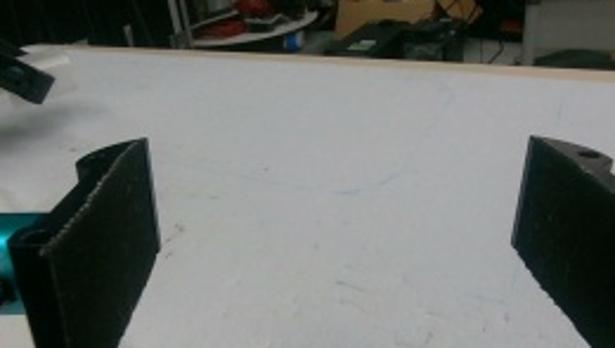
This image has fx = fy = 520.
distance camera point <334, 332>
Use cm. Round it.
about 19 cm

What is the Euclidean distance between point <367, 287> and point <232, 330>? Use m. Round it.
about 0.06 m

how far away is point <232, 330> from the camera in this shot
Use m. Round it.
about 0.20 m

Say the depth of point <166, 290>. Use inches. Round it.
about 9 in

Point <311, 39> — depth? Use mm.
about 2724 mm

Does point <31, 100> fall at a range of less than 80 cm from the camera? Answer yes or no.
yes

